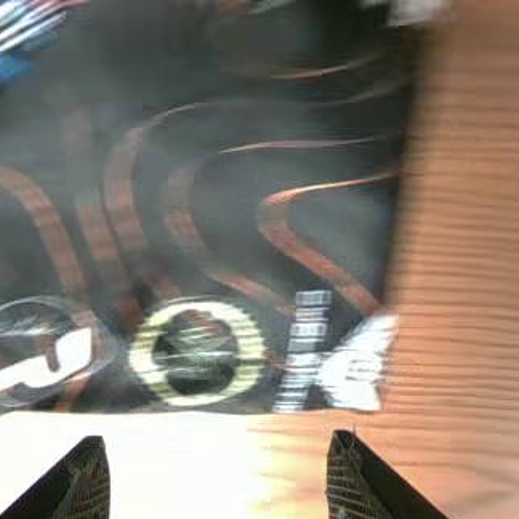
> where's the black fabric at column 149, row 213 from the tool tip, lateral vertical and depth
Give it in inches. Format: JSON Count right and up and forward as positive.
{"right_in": -0.9, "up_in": 0.9, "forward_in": 3.6}
